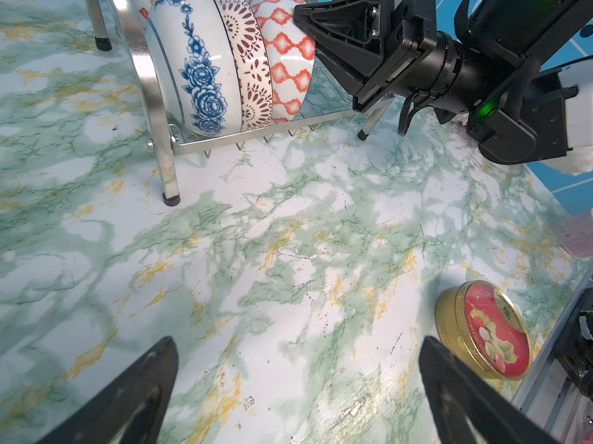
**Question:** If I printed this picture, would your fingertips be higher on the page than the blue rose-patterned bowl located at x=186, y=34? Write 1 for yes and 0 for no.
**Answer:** 0

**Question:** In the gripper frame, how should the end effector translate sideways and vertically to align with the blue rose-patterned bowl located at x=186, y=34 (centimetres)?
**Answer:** left: 7.4cm; up: 11.1cm

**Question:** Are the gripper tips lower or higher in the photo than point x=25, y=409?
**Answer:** higher

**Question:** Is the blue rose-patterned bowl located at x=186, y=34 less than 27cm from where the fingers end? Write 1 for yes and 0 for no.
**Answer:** 1

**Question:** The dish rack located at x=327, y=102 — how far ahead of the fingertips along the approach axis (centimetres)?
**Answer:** about 41.1cm

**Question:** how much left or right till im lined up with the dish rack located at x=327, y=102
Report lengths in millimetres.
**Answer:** right: 61mm

